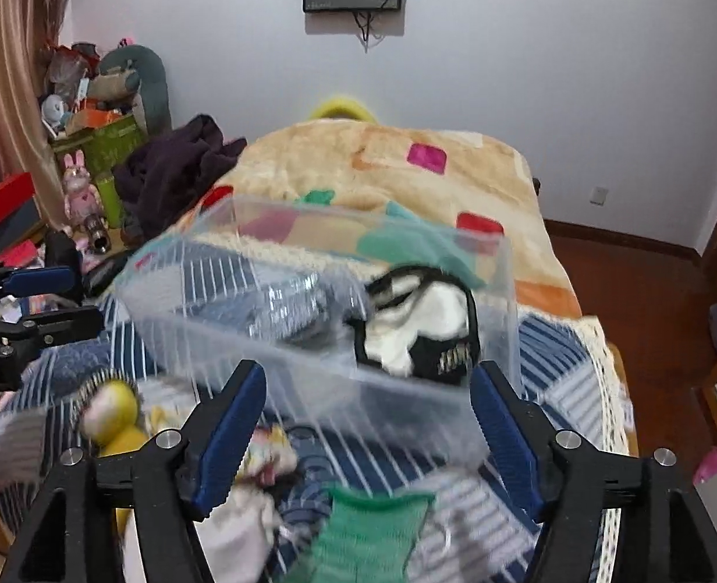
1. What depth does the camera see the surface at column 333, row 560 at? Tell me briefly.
Around 136 mm.
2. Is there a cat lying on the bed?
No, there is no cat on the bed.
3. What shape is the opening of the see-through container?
Its opening is rectangular.
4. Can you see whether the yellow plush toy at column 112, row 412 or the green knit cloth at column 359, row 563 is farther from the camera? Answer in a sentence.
It's the yellow plush toy.
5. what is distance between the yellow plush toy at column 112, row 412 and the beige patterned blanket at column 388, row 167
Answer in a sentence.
I'd say 635 mm.
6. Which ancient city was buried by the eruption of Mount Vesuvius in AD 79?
The Roman city of Pompeii was buried by that eruption.
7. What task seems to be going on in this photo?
Items on the bed seem to be getting sorted or tidied into a container.
